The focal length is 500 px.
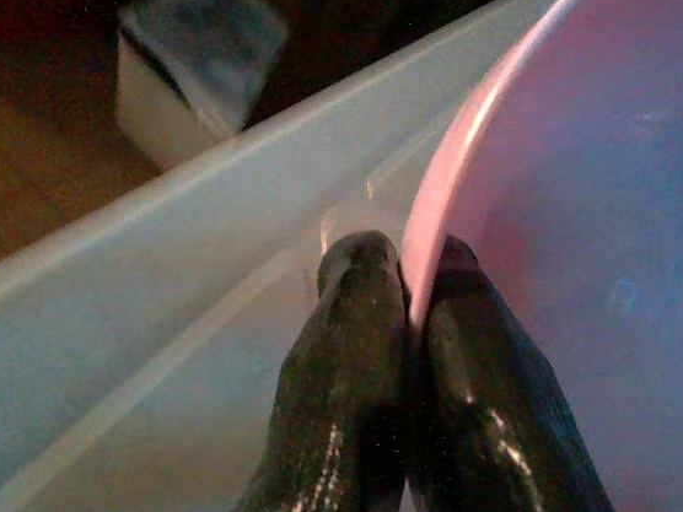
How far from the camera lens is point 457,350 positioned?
2.50 inches

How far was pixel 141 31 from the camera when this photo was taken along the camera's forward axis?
2.649 feet

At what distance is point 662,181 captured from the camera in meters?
0.12

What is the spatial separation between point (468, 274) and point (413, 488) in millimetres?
31

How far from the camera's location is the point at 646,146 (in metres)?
0.12

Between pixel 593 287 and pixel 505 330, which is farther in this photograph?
pixel 593 287

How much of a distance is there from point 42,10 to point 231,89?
41.7cm

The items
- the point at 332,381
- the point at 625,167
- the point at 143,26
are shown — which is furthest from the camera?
the point at 143,26

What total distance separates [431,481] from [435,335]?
0.02 metres

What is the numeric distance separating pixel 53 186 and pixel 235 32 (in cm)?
41.6

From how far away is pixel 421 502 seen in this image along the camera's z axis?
0.07m

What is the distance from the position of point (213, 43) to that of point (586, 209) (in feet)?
2.79

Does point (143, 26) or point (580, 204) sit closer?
point (580, 204)

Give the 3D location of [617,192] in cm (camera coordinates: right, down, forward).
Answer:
(6.9, -1.6, 12.1)

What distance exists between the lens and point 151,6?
0.82 metres

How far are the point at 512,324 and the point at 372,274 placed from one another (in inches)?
0.79

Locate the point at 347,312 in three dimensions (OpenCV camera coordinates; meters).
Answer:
(0.001, 0.007, 0.065)

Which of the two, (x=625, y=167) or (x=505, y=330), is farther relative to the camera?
(x=625, y=167)

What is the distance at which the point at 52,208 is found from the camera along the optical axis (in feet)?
2.83

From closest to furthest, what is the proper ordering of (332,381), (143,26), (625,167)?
(332,381)
(625,167)
(143,26)

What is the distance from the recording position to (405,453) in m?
0.06

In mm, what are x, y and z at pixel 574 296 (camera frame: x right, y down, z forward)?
(60, 10, 127)

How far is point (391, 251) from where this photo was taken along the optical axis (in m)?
0.08
